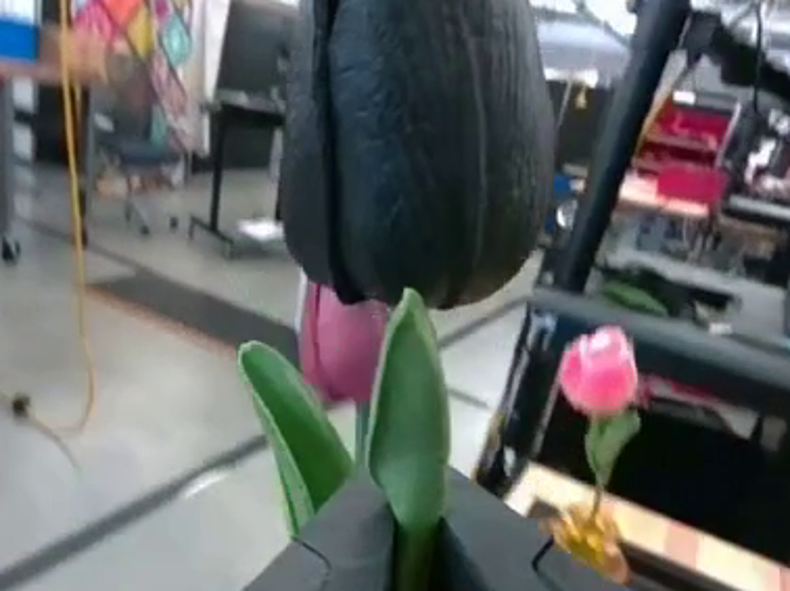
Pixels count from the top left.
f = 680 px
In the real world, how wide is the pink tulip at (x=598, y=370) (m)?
Around 0.034 meters across.
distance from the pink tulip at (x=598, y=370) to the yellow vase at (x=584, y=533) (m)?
Around 0.230 meters, point to point.
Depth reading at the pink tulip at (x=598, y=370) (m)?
Estimated at 0.313 meters.
